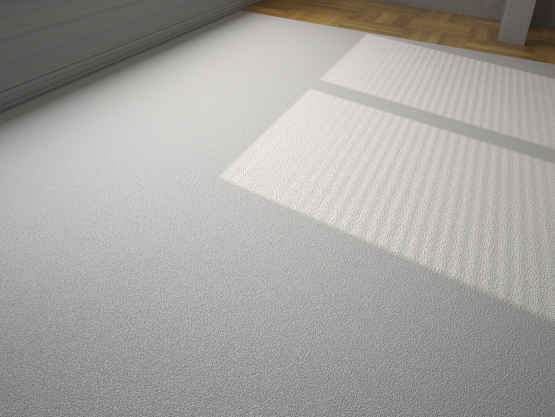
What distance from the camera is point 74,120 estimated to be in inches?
104

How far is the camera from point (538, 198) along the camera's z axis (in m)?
2.40

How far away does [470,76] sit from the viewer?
3815 millimetres

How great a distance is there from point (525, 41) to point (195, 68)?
9.06ft

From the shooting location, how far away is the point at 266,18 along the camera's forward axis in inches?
185

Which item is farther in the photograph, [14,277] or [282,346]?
[14,277]

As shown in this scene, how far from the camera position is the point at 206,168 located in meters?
2.36

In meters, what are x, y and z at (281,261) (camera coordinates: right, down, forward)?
(0.01, 0.16, 1.87)

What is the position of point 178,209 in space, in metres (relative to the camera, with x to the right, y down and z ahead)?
(-0.34, 0.00, 2.08)

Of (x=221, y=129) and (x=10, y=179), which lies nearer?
(x=10, y=179)

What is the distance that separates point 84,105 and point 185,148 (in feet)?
2.13

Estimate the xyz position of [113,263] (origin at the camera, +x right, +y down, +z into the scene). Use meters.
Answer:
(-0.48, 0.16, 1.78)

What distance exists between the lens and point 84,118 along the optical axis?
8.74 feet

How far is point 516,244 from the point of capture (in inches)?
82.1

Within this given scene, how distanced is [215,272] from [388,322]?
510mm

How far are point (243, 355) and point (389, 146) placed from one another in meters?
1.48

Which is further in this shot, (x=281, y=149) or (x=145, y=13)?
(x=145, y=13)

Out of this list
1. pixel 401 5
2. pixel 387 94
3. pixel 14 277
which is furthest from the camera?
pixel 401 5

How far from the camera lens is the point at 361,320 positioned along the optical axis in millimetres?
1670

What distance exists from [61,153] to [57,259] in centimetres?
72

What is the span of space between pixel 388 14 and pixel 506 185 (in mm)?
3287

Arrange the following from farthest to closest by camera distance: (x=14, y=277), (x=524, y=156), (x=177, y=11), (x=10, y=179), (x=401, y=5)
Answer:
(x=401, y=5) → (x=177, y=11) → (x=524, y=156) → (x=10, y=179) → (x=14, y=277)

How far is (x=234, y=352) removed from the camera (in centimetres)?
152
